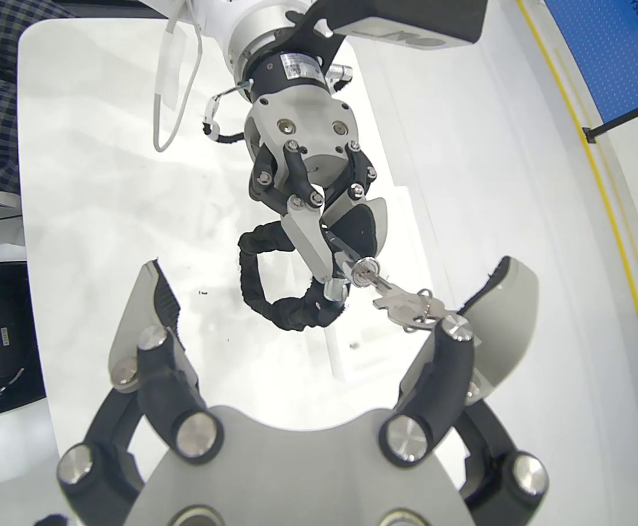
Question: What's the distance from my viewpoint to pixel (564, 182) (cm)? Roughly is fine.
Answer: around 187 centimeters

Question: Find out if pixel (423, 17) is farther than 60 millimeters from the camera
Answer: yes

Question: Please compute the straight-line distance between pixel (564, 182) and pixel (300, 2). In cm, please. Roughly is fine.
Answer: around 246 centimeters

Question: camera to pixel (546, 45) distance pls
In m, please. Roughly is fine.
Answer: around 2.13 meters

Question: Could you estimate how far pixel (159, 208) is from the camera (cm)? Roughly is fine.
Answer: around 40 centimeters

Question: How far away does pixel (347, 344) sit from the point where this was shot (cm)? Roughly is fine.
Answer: around 45 centimeters

